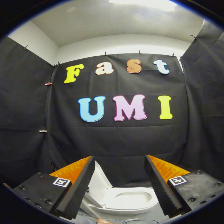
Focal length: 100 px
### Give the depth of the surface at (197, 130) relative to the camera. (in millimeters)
Maybe 820 mm.

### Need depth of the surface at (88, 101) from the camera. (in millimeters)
1156 mm or so.

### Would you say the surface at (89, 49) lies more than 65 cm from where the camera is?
yes

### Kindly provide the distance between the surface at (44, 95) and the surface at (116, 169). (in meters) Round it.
Somewhere around 1.46 m.

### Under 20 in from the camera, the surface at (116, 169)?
no

